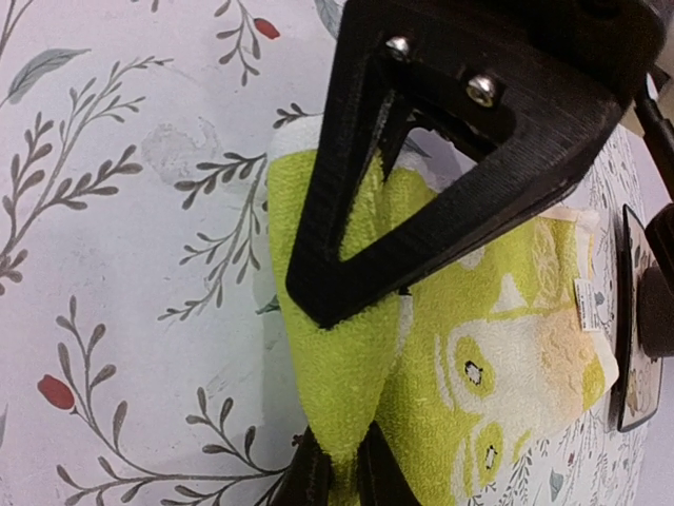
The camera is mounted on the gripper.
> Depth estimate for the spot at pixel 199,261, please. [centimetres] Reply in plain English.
The camera is separated from the spot at pixel 199,261 by 9.2 centimetres.
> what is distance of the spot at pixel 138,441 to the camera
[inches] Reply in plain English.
In this image, the depth of the spot at pixel 138,441 is roughly 2.9 inches.
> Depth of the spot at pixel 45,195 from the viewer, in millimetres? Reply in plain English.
The camera sees the spot at pixel 45,195 at a depth of 71 millimetres.
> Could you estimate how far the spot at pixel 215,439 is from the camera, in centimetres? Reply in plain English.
The spot at pixel 215,439 has a depth from the camera of 8.5 centimetres.
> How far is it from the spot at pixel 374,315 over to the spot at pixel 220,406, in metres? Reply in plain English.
The distance of the spot at pixel 374,315 from the spot at pixel 220,406 is about 0.049 metres.
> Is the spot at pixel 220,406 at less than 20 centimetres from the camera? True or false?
true
